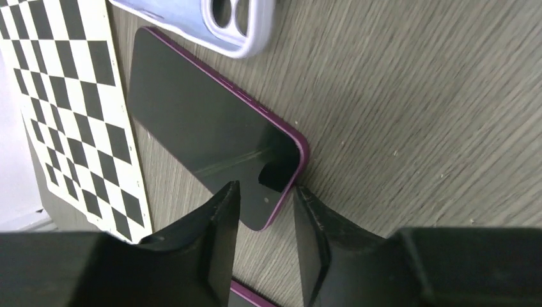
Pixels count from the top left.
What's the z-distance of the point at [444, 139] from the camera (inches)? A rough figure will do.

4 in

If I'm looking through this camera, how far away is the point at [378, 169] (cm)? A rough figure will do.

12 cm

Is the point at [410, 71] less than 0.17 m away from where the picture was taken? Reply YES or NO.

YES

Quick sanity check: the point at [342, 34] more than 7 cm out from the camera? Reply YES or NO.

YES

